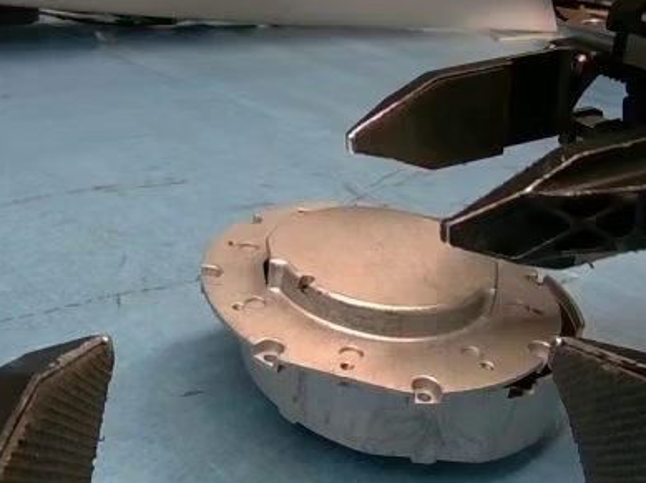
What distance separates the surface at 50,437 from the camera? -> 3.0 inches
Could you check if the round shallow silver motor housing at 409,412 is closer to the camera than 2.7 inches? -> no
is the surface at 130,254 nearer to camera compared to the surface at 341,316 -> no
How far do you reckon the surface at 341,316 is from the round shallow silver motor housing at 409,412? -> 1.0 inches
Is the surface at 316,181 or is the surface at 396,253 the farther one from the camera? -> the surface at 316,181
Can you measure the surface at 396,253 to the surface at 130,254? -> 4.3 inches
Camera-to-surface at 605,128 range? -> 7.4 inches
